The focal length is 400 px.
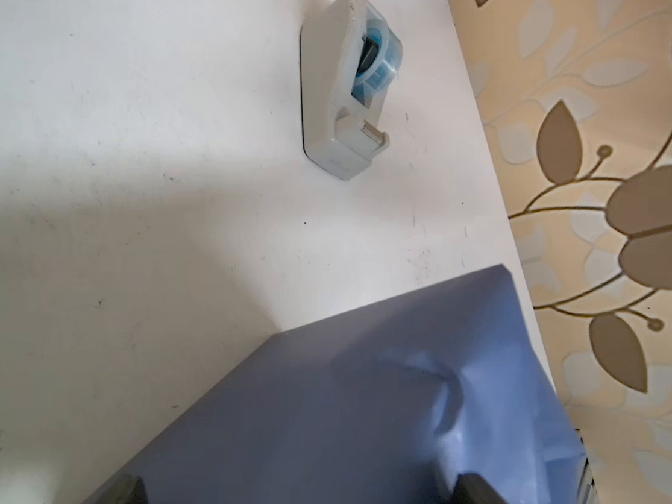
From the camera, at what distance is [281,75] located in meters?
0.287

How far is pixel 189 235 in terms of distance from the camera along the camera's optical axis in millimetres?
197

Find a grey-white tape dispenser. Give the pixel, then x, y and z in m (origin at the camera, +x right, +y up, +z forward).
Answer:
[348,88], at (0.007, 0.105, 0.284)

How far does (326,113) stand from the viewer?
27.8cm

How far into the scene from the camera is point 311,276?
0.260 m

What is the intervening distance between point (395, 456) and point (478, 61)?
2.357 feet

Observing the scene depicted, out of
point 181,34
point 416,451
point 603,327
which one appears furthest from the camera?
point 603,327

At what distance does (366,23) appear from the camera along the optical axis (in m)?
0.295

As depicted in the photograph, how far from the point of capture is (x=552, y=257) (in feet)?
2.138

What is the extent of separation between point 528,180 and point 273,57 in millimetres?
509

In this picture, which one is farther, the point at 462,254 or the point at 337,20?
the point at 462,254

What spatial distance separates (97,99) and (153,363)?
0.378 feet

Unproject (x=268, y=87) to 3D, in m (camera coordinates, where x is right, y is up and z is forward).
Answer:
(-0.047, 0.103, 0.272)

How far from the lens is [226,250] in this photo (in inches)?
8.39

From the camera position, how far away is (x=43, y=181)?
5.99 inches

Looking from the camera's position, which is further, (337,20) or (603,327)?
(603,327)

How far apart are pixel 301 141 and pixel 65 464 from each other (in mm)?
220

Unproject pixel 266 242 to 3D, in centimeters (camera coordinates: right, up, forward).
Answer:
(-4.2, 0.5, 23.7)
